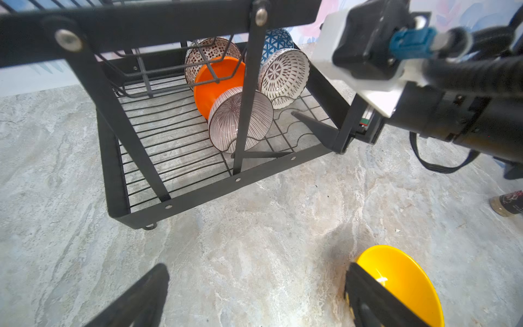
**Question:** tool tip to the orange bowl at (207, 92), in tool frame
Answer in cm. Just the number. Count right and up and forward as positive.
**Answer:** (-8.4, +5.3, +28.6)

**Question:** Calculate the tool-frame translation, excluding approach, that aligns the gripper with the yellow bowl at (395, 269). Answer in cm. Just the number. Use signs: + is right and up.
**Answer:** (+19.4, -14.5)

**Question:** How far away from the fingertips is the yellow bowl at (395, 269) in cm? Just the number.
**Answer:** 26.4

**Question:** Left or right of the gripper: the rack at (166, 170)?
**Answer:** left

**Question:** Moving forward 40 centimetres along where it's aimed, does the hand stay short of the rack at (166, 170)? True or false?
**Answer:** false

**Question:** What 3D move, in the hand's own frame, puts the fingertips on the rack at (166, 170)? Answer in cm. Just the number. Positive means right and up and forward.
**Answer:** (-15.3, -5.8, +21.8)

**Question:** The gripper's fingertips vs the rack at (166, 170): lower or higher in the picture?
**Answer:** lower

